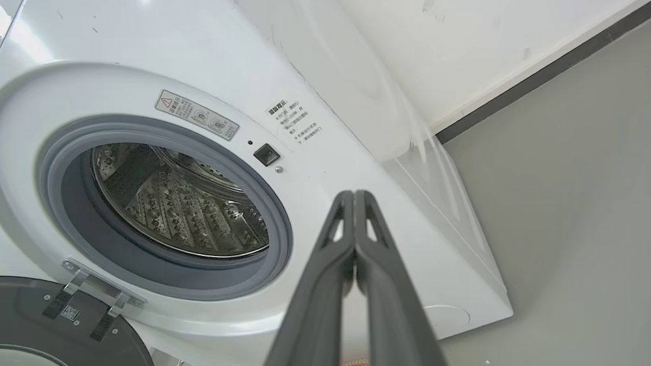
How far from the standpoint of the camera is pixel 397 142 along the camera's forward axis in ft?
1.517

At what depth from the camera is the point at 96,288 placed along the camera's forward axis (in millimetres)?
552

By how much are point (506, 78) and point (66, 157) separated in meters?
0.946

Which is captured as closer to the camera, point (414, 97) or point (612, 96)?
point (612, 96)

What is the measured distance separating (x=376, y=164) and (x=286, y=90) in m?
0.120

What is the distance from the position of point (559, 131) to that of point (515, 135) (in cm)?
10.6

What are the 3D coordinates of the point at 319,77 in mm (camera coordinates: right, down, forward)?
(-6, -109, 331)

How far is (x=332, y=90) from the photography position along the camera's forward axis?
1.117 feet

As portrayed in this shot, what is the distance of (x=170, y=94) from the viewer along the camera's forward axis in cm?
33.8

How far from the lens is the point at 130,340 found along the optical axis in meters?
0.552

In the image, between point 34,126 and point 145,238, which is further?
point 145,238

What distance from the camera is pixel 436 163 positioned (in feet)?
2.128

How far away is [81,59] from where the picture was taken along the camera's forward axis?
30.7 cm

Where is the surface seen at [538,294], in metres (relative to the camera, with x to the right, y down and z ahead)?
(0.366, 0.191, 0.522)

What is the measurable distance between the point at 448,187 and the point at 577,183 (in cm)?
26.0

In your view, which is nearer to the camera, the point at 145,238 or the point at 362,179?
the point at 362,179

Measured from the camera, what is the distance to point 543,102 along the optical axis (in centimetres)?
79.4

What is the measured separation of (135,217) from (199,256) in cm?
13.5

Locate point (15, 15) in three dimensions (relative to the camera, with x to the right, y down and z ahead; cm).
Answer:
(-27.5, -14.8, 29.0)

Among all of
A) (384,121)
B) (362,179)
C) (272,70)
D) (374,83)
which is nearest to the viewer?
(272,70)

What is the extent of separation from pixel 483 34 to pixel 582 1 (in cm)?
23.6

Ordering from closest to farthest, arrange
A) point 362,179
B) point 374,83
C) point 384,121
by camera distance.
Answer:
point 362,179
point 384,121
point 374,83

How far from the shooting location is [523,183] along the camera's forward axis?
0.685 meters
